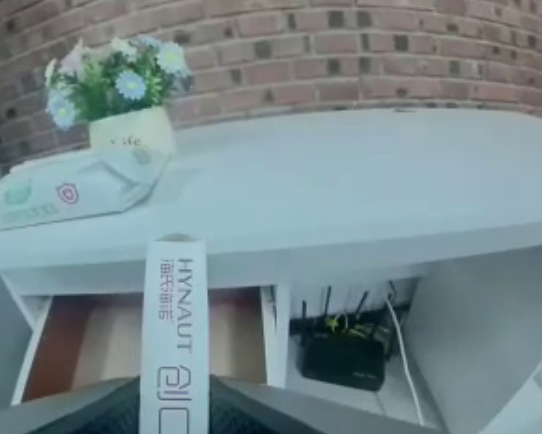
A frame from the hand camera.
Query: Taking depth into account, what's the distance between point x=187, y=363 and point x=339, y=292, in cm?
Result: about 89 centimetres
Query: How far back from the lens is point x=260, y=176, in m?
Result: about 0.28 metres
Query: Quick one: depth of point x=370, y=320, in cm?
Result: about 96 centimetres
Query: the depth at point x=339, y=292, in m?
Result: about 0.92 metres
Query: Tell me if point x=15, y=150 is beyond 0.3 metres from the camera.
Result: yes
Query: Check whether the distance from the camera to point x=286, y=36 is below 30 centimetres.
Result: no
